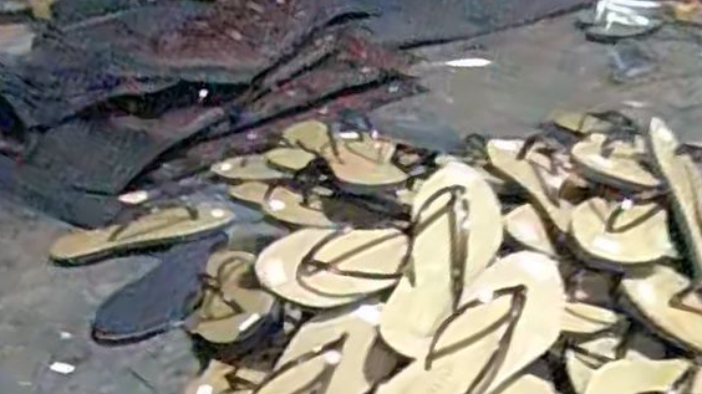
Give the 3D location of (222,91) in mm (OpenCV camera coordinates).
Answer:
(-242, -200, 1637)

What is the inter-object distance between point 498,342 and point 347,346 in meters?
0.152

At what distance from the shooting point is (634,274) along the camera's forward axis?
2.672 ft

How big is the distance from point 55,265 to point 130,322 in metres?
0.174

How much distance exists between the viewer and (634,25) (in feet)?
7.262

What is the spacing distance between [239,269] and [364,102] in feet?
2.482

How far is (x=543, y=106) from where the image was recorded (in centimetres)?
176.4

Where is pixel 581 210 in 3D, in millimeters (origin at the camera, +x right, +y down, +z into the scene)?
(241, 14, 874)

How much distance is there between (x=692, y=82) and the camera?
1.922 meters

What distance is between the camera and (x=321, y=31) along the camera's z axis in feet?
6.199

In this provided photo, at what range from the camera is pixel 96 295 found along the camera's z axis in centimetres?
112.2

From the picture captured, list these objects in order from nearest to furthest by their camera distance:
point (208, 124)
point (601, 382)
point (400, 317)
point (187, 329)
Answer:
point (601, 382)
point (400, 317)
point (187, 329)
point (208, 124)

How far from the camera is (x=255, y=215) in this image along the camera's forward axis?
1.272m

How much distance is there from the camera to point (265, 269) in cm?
87.5

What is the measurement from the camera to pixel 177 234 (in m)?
1.223

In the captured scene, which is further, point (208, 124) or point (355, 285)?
point (208, 124)

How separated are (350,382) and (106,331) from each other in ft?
1.276

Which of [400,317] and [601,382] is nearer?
[601,382]

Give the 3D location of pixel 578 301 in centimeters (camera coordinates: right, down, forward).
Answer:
(22.1, 10.2, 81.4)

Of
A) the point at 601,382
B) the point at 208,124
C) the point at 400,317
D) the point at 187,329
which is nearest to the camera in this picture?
the point at 601,382

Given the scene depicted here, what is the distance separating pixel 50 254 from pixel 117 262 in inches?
4.22

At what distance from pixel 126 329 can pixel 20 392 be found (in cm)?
14.4
